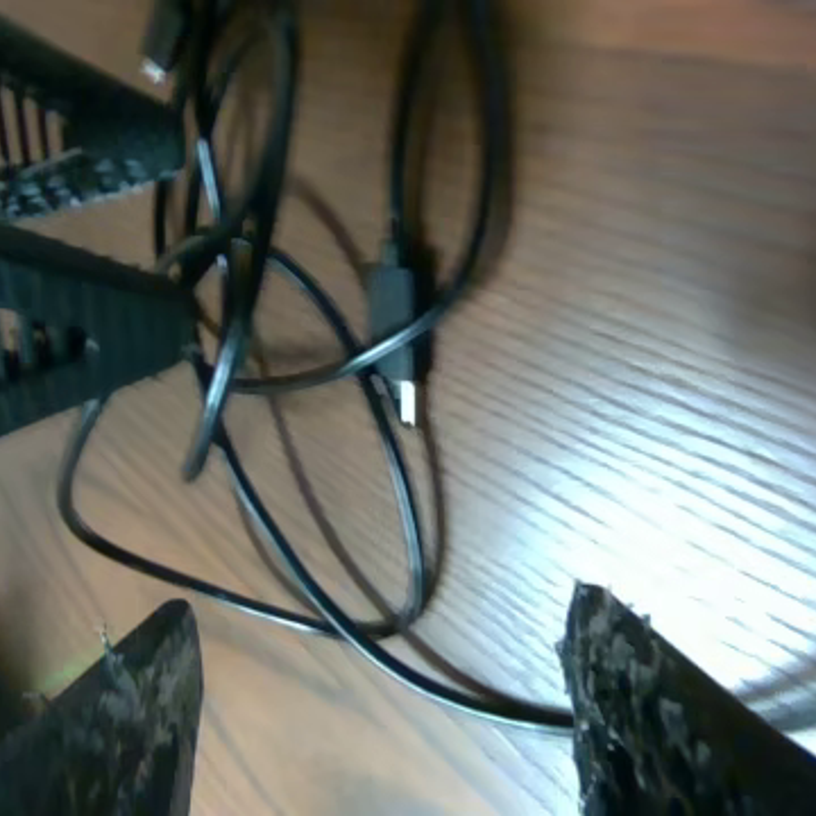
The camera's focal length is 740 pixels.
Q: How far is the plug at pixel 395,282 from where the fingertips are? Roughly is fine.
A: The gap is 4in.
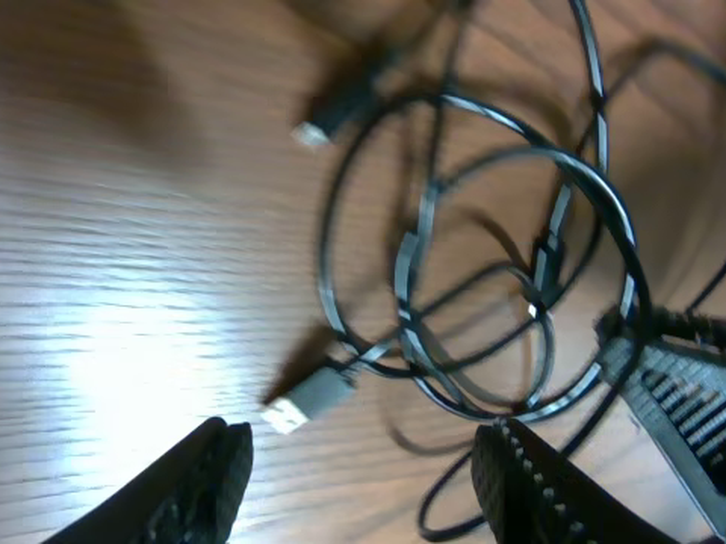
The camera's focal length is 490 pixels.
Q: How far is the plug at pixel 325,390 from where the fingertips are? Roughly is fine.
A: The gap is 3in.
